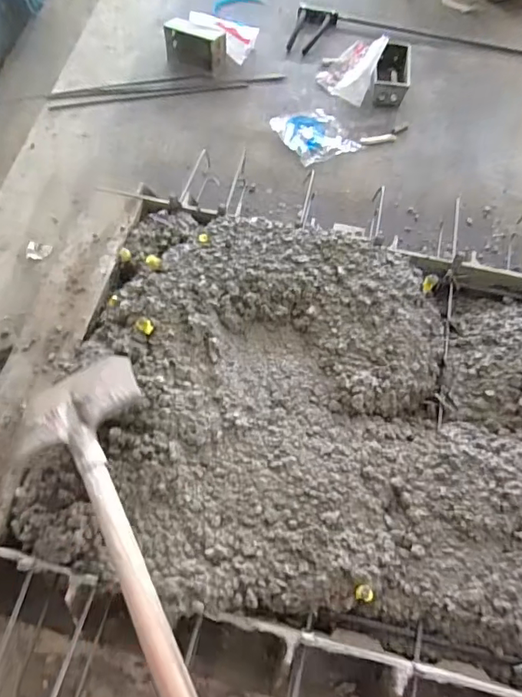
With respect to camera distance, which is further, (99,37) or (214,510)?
(99,37)

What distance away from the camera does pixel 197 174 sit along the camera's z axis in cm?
144.1

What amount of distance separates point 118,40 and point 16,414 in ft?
4.72

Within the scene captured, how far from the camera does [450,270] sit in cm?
115.6

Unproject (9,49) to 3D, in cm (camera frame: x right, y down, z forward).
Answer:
(-111.4, -132.3, 207.0)

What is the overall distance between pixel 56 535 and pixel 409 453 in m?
0.71

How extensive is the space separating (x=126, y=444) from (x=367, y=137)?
4.156ft

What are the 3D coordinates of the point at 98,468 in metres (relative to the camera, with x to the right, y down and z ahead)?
(-0.225, 0.166, 0.647)

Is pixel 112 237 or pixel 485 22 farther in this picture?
pixel 485 22

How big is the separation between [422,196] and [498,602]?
115.1 cm

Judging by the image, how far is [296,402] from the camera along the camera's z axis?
3.280 feet

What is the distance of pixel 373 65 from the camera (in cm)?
160.0

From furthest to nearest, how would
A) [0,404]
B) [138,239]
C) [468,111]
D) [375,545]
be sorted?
1. [468,111]
2. [138,239]
3. [0,404]
4. [375,545]

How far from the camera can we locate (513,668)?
85.3cm

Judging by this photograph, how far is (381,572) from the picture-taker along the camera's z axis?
2.841 feet

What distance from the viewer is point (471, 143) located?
160.5cm

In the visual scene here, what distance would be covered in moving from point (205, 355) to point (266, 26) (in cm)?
149.1

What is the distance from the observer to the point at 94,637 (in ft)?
3.12

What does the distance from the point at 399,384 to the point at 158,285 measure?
0.57 metres

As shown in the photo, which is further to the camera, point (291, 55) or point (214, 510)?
point (291, 55)

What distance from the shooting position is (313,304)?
1066 mm

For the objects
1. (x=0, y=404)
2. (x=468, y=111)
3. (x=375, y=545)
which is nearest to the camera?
(x=375, y=545)

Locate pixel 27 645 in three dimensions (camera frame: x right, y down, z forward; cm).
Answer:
(-48.4, 61.6, 97.0)
